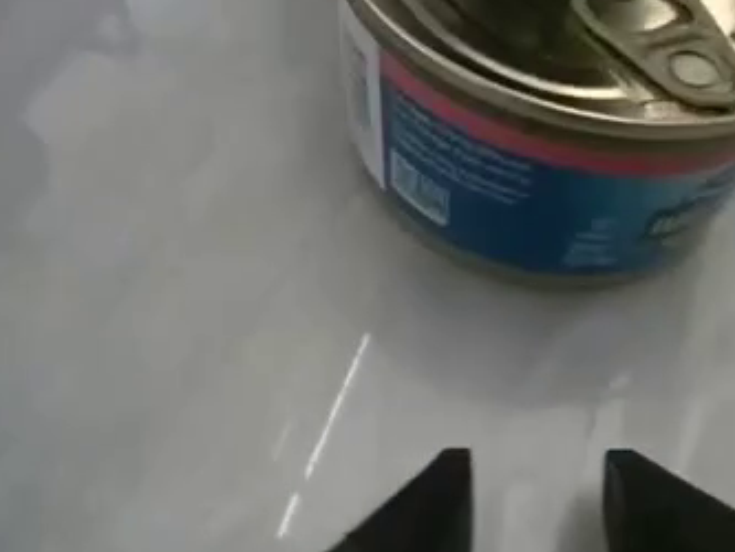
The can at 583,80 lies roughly 0.06 metres from the fingertips.
